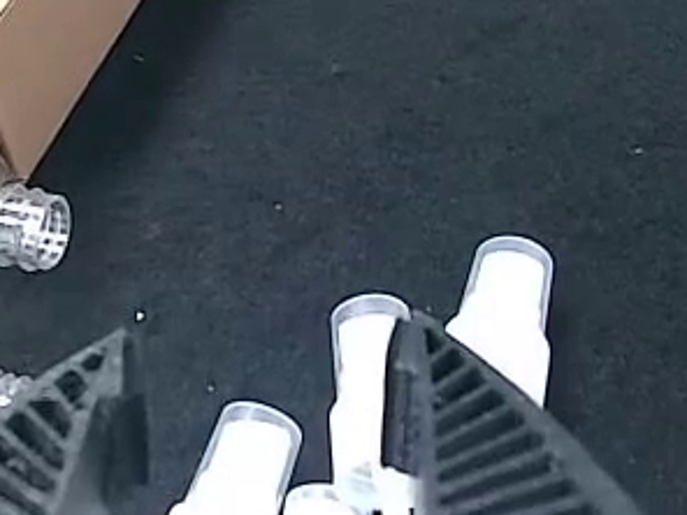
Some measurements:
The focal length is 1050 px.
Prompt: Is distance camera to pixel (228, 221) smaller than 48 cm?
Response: yes

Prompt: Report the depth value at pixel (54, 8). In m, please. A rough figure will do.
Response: 0.25 m

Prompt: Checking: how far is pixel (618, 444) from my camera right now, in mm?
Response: 220 mm

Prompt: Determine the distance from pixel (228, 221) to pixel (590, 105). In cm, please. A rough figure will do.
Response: 10 cm

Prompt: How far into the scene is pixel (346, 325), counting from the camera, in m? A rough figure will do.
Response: 0.23 m

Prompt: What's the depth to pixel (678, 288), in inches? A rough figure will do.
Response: 9 in

